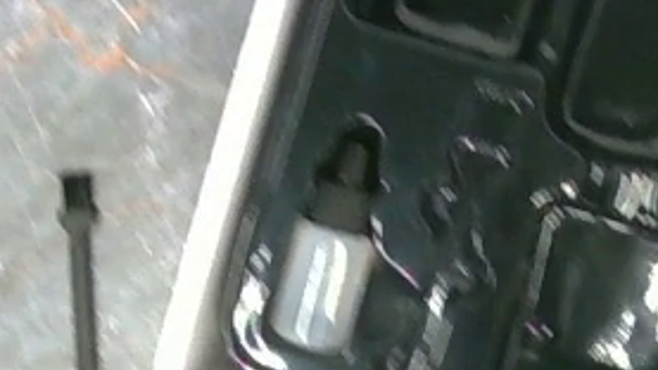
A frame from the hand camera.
the bottle at <331, 254> width across: 2.2 centimetres
the bottle at <331, 254> overall length: 5.5 centimetres
